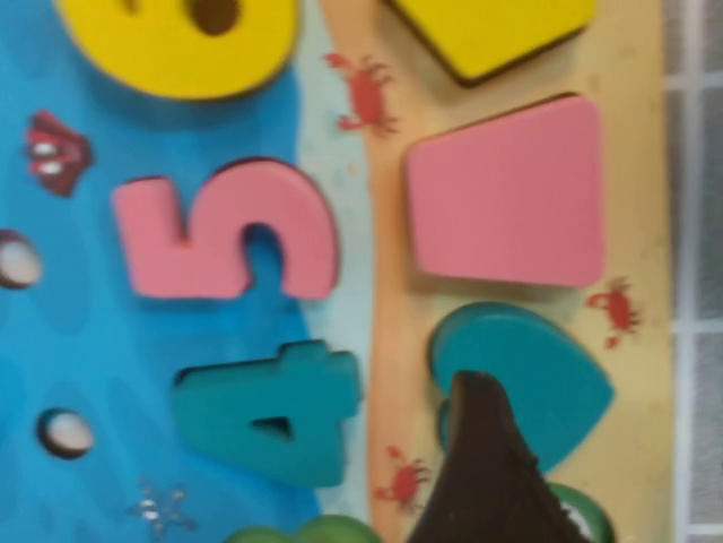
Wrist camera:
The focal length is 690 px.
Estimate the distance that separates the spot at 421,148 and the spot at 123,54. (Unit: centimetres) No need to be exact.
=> 5 cm
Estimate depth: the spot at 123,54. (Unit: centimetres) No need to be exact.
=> 12 cm
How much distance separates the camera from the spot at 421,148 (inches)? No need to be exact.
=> 5 in
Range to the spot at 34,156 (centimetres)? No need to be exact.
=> 13 cm
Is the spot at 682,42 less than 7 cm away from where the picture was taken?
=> No
